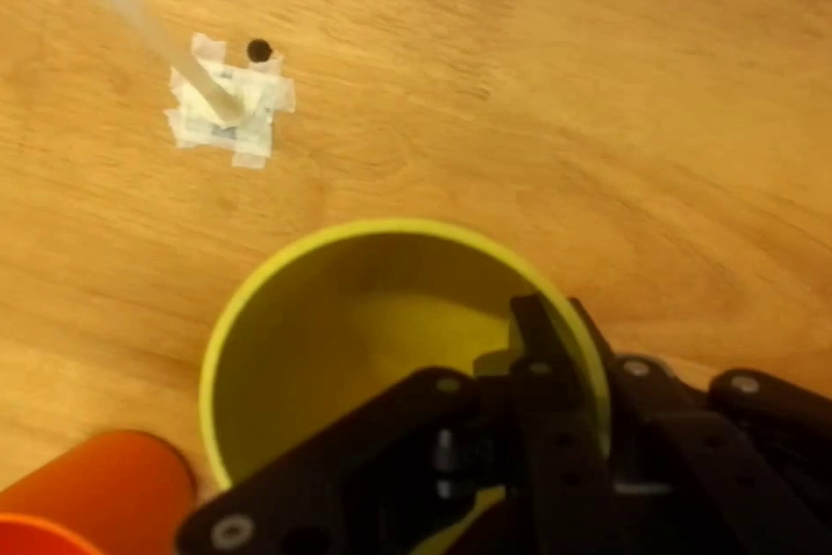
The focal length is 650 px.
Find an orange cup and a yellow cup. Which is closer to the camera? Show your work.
Orange cup: at (103, 493), depth: about 22.7 cm
Yellow cup: at (379, 324), depth: about 19.9 cm
Comparison: 19.9 < 22.7
Closer to the camera: yellow cup
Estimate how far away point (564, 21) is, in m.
0.248
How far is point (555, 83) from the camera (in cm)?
25.3
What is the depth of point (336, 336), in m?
0.194
